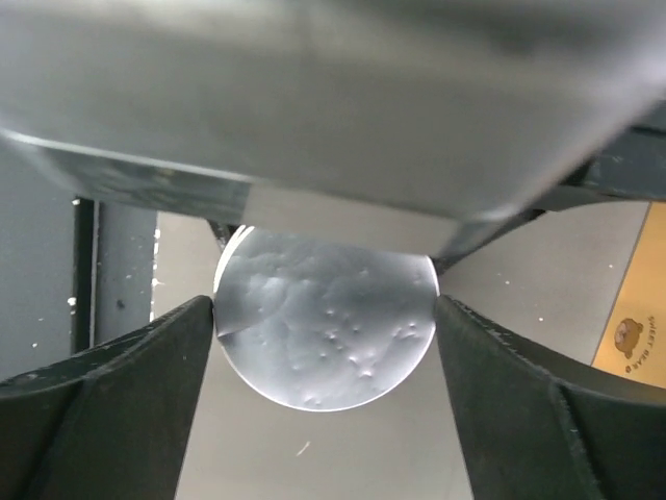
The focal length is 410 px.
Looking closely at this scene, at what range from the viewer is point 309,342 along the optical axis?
0.15 metres

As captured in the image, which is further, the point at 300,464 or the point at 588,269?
the point at 300,464

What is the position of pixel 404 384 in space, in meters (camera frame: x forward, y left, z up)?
(0.229, -0.040, -0.074)

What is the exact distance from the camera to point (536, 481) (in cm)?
7.5

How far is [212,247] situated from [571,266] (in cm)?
19.1

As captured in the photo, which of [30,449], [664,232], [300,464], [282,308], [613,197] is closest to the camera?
[30,449]

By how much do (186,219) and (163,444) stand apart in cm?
13.0

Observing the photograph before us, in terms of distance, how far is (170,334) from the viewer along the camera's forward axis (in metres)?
0.11

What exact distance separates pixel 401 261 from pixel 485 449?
0.214 feet

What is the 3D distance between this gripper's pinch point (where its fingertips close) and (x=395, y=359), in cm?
3.3

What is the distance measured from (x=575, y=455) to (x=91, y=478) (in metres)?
0.08

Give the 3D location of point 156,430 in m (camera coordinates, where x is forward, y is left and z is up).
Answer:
(0.098, 0.043, -0.043)

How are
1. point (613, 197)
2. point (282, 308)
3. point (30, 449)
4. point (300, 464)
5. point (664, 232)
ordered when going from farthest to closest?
point (300, 464) → point (664, 232) → point (282, 308) → point (613, 197) → point (30, 449)

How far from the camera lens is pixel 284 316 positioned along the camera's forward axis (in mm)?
143

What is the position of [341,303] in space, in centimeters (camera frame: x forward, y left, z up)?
(14.5, -0.3, -1.8)

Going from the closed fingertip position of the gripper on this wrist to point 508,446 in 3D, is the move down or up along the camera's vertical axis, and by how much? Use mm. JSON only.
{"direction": "down", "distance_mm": 21}

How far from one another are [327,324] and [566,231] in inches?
5.79

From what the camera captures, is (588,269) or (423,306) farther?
(588,269)

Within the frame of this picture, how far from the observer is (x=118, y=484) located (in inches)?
3.17

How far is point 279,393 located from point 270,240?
57mm

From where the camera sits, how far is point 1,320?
21.4 centimetres

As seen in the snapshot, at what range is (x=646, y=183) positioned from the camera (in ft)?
0.24

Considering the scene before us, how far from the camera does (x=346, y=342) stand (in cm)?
14.8

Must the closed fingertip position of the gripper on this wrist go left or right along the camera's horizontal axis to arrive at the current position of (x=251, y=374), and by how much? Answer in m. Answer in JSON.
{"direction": "left", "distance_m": 0.026}

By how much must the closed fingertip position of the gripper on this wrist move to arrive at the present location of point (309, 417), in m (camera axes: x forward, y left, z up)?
(0.083, 0.010, -0.073)

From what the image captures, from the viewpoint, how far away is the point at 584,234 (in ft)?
0.70

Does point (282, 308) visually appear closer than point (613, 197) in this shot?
No
